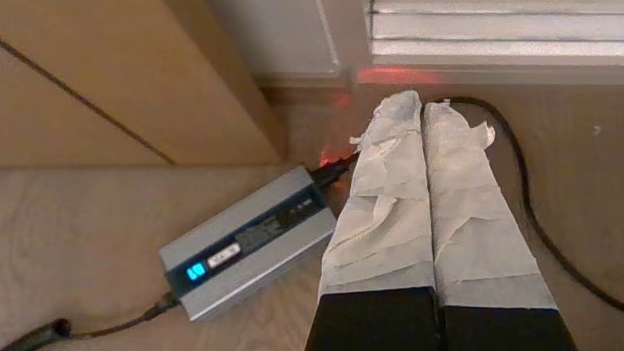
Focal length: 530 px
Q1. need distance the blue light @ (196, 271) to the point at (342, 11)
A1. 367 mm or so.

Q2. need distance the point at (69, 113) to the point at (219, 347)
A2. 344 mm or so.

Q3. need distance the point at (100, 286) to the point at (47, 234)
A3. 117 mm or so.

Q4. need distance the point at (354, 10) to the point at (222, 331)
A4. 442 mm or so.

